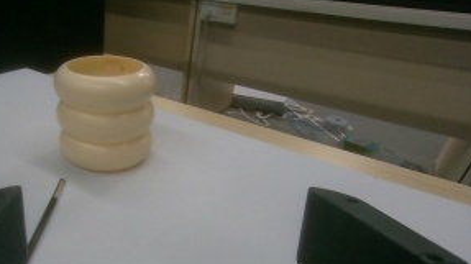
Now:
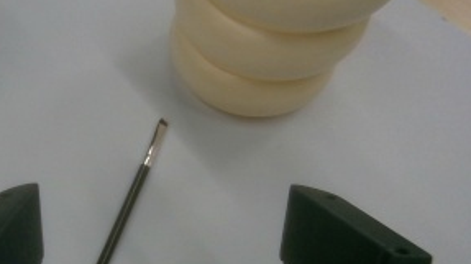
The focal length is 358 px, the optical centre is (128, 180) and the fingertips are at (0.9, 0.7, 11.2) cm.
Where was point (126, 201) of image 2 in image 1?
[43, 217]
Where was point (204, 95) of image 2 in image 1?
[84, 163]
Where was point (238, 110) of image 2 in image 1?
[106, 167]
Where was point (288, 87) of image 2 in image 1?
[128, 146]
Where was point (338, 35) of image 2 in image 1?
[142, 112]
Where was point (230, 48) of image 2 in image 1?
[89, 127]
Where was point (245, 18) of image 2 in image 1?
[92, 110]
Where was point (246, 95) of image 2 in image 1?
[107, 155]
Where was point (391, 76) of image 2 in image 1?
[192, 147]
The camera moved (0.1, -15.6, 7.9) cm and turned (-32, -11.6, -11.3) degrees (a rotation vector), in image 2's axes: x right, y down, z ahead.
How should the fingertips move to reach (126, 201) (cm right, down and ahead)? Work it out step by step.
Match in image 1: (43, 217)
Lens distortion: small
Without the rotation = (43, 217) rotated by (32, 11.6, 11.3) degrees = (128, -5)
Disparity in y = -5 − 201 = -206 px
Pixels from centre = -5 − 180 = -185 px
Depth = (focal length × move down − pixels from centre × move ahead) / disparity = (358 × (-15.6) − (-185) × 7.9) / (-206) = (-5584.8 − (-1461.5)) / (-206) = -4123.3 / (-206) = 20.0 cm
Right of the camera = (x − centre x) × depth / focal length = (126 − 128) × 20.0 / 358 = -0.1 cm
Down from the camera = (y − centre y) × depth / focal length = (201 − 180) × 20.0 / 358 = 1.2 cm
From the fingertips = (right, down, depth) − fingertips = (-0.1, 1.2, 20.0) − (0.9, 0.7, 11.2) = (-1.0, 0.5, 8.8) cm
Would closing now pinch that exact spot? no
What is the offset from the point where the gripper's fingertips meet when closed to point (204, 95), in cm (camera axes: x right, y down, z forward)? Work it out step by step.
Match in image 1: (84, 163)
Lens distortion: small
Without the rotation = (84, 163) rotated by (32, 11.6, 11.3) degrees = (185, -70)
Disparity in y = -70 − 95 = -165 px
Pixels from centre = -70 − 180 = -250 px
Depth = (focal length × move down − pixels from centre × move ahead) / disparity = (358 × (-15.6) − (-250) × 7.9) / (-165) = (-5584.8 − (-1975)) / (-165) = -3609.8 / (-165) = 21.9 cm
Right of the camera = (x − centre x) × depth / focal length = (204 − 128) × 21.9 / 358 = 4.6 cm
Down from the camera = (y − centre y) × depth / focal length = (95 − 180) × 21.9 / 358 = -5.2 cm
From the fingertips = (right, down, depth) − fingertips = (4.6, -5.2, 21.9) − (0.9, 0.7, 11.2) = (3.7, -5.9, 10.7) cm
Would closing now pinch that exact spot? no
